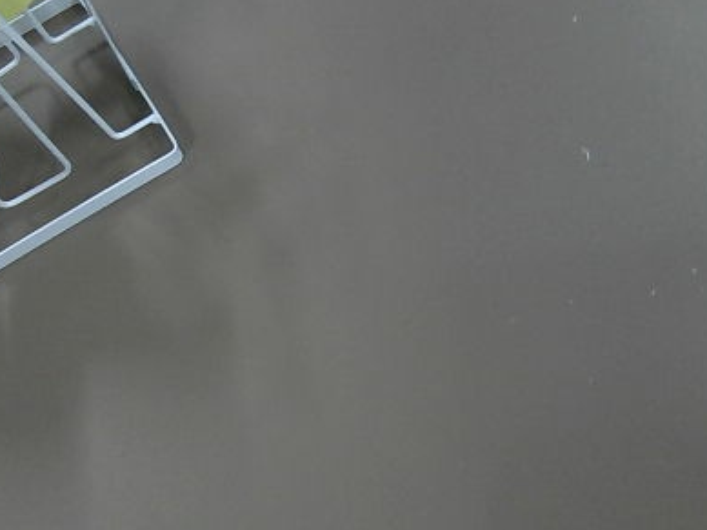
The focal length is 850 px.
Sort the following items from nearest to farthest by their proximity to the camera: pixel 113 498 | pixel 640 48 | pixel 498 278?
pixel 113 498
pixel 498 278
pixel 640 48

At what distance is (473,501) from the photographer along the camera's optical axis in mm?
417

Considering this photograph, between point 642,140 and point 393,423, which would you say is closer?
point 393,423

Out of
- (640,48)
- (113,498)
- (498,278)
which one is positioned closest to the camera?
(113,498)

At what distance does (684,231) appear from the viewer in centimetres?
45.6

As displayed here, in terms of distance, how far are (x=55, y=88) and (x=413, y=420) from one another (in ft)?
0.928

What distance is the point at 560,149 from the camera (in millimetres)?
472

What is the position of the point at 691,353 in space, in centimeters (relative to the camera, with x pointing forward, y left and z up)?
(43.6, -17.2, -4.5)

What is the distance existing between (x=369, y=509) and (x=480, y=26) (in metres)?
0.280

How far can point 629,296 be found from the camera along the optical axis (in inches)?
17.56

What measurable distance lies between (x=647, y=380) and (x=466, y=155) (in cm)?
15.3

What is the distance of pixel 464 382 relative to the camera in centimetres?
43.5

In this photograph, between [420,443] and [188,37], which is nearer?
[420,443]

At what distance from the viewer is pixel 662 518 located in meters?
0.412

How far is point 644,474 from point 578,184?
156mm

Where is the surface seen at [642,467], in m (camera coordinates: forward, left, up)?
(0.420, -0.142, -0.100)

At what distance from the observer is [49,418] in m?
0.436

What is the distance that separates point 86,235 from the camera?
18.37 inches

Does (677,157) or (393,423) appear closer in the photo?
(393,423)

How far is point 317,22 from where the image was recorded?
19.77 inches

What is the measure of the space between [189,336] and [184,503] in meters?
0.086

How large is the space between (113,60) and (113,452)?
0.229m

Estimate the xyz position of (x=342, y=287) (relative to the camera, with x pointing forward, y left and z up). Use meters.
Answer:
(0.453, 0.006, -0.012)
